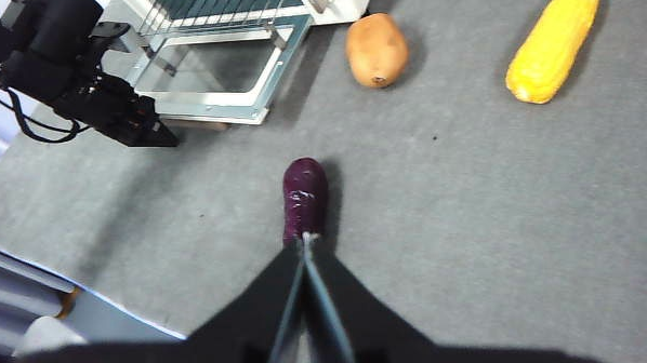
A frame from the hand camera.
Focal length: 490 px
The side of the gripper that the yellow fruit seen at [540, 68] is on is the right.
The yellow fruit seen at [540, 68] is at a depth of 41.1 cm.
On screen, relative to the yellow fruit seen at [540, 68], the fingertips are lower.
